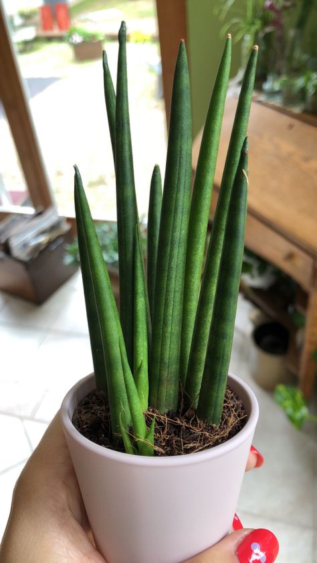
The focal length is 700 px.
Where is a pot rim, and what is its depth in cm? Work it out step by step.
Pixel: (162, 459)
Edge pixels: (67, 432), (253, 431)
Apparent size = sqrt((253 - 67)**2 + (432 - 431)**2) = 186 px
True size ~ 8.7 cm
Depth = focal length * true size / apparent size = 700 * 8.7 / 186 = 32.7 cm
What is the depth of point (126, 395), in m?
0.33
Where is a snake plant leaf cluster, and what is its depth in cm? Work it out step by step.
Pixel: (175, 279)
Edge pixels: (148, 453), (182, 42)
Apparent size = sqrt((182 - 148)**2 + (453 - 42)**2) = 412 px
True size ~ 19.3 cm
Depth = focal length * true size / apparent size = 700 * 19.3 / 412 = 32.8 cm
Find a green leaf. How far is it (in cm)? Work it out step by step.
Pixel: (171, 247)
Edge pixels: (160, 410), (182, 41)
Apparent size = sqrt((182 - 160)**2 + (410 - 41)**2) = 370 px
True size ~ 16.8 cm
Depth = focal length * true size / apparent size = 700 * 16.8 / 370 = 31.8 cm
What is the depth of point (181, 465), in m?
0.32
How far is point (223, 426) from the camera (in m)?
0.35
